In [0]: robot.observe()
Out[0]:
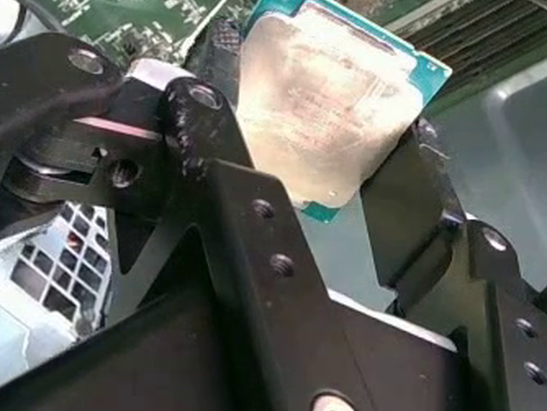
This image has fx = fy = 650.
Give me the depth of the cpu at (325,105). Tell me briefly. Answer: Roughly 14.3 centimeters from the viewpoint.
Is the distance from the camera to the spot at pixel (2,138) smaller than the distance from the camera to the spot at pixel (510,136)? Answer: yep
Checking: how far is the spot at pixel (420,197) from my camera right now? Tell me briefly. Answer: 13.6 centimeters or so.
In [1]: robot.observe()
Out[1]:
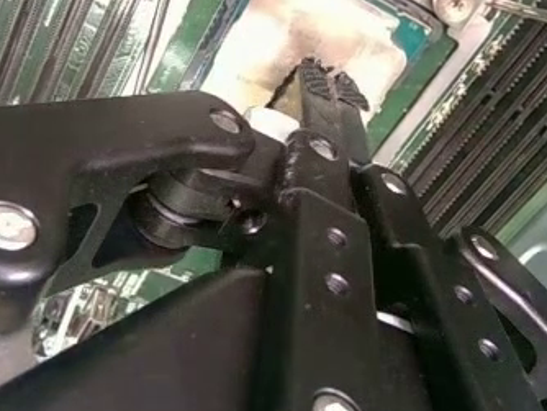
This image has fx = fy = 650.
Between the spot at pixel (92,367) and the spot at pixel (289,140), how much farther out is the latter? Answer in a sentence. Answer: The spot at pixel (289,140) is farther by 6.1 centimeters.
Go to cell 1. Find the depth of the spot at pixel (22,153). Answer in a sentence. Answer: It's 8.0 centimeters away.
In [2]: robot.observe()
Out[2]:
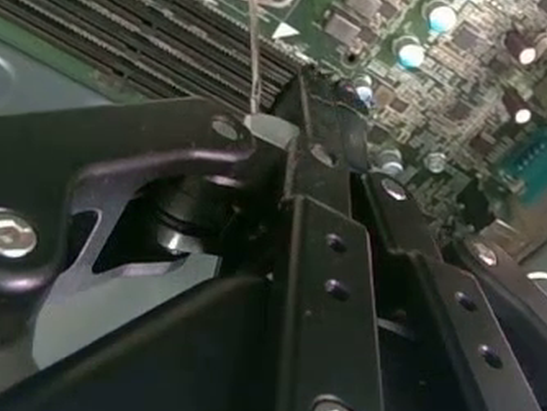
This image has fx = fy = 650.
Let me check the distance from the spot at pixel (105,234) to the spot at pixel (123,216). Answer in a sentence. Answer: I get 1.1 centimeters.
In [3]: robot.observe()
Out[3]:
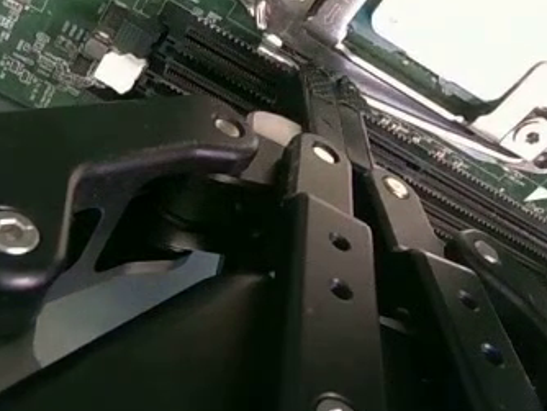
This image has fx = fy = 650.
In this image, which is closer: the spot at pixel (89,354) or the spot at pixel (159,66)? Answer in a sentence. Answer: The spot at pixel (89,354) is closer.
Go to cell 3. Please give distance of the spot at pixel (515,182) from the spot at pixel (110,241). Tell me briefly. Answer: Just about 11.6 centimeters.
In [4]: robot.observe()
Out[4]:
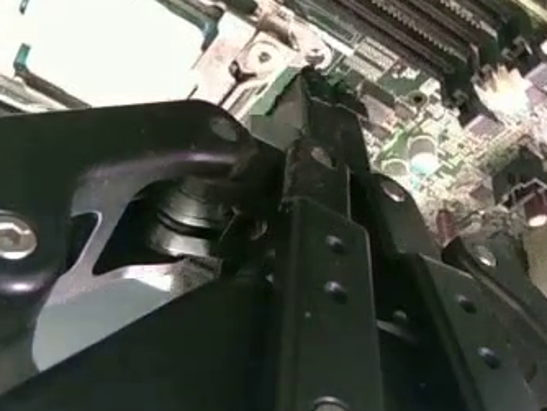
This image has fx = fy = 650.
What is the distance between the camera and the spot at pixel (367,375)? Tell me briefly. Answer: About 7.3 centimeters from the camera.
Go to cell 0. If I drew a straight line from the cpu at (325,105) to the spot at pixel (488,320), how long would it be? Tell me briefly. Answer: 6.4 centimeters
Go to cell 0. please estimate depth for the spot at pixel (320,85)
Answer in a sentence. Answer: I'd say 14.0 centimeters.
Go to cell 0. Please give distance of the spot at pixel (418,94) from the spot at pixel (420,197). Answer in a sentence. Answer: It's about 2.3 centimeters.
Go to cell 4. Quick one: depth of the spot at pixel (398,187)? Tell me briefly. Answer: Somewhere near 13.0 centimeters.
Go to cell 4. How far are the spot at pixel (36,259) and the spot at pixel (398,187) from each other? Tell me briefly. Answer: Roughly 7.9 centimeters.
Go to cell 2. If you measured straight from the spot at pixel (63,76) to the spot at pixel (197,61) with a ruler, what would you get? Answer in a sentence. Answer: They're about 4.5 centimeters apart.
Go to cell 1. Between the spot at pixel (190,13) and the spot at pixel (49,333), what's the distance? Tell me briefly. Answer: About 12.5 centimeters.
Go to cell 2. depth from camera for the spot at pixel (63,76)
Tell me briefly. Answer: Estimated at 21.2 centimeters.
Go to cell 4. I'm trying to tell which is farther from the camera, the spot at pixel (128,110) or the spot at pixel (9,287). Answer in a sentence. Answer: The spot at pixel (128,110) sits farther back.
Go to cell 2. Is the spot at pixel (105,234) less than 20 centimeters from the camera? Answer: yep
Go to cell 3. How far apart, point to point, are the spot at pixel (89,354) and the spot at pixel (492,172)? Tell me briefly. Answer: Best guess: 13.3 centimeters.
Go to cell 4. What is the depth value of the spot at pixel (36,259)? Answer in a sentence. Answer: It's roughly 7.0 centimeters from the lens.
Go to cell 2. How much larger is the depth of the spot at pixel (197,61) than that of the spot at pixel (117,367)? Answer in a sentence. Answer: The spot at pixel (197,61) is farther by 14.0 centimeters.
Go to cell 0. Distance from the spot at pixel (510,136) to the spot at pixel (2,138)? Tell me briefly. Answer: Best guess: 25.7 centimeters.
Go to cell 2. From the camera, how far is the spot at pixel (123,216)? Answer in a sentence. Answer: The depth is 10.8 centimeters.
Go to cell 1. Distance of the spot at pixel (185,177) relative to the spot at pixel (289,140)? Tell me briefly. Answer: Just about 2.8 centimeters.
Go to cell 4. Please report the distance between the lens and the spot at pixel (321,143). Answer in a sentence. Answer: The camera is 13.0 centimeters from the spot at pixel (321,143).
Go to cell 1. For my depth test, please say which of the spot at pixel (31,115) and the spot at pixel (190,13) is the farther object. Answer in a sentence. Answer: The more distant is the spot at pixel (190,13).
